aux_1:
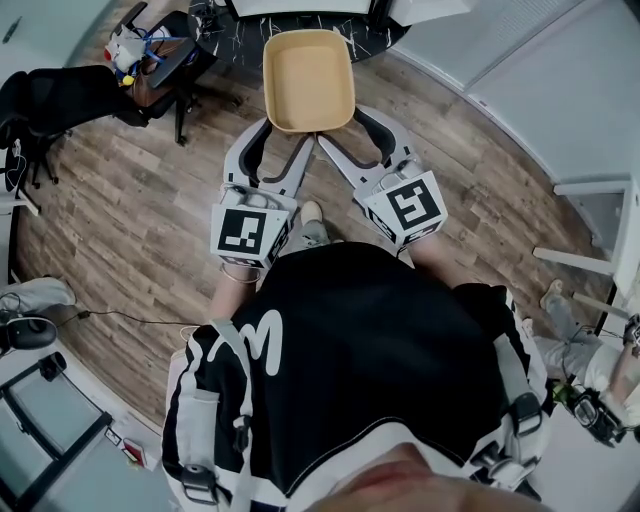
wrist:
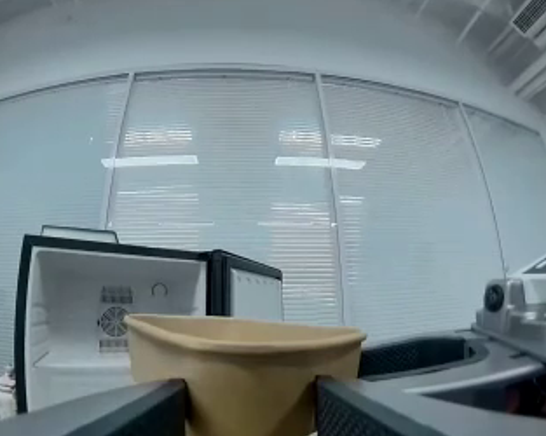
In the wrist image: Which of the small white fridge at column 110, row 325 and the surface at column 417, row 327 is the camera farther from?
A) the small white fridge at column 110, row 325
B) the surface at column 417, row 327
B
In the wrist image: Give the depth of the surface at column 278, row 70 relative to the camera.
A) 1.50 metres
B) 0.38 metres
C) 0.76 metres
A
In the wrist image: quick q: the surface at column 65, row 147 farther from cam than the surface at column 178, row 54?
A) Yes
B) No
B
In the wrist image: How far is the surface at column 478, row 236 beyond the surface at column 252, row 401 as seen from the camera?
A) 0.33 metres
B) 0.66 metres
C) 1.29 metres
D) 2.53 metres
C
